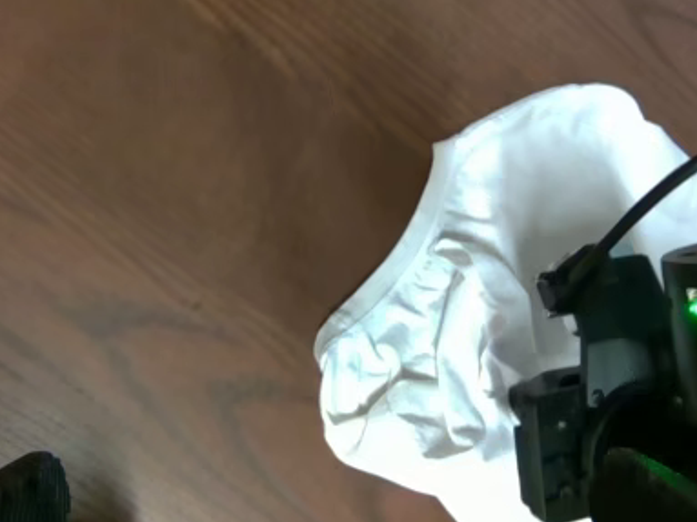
Q1. how far forward along the gripper's pointing direction is the white cloth located at <439, 335> relative to the finger tips
a. 0.42 m
b. 0.27 m
A1. b

Q2. Where is the white cloth located at <439, 335> left-right relative to the gripper fingers, and how far?
a. 0.07 m left
b. 0.07 m right
A2. b

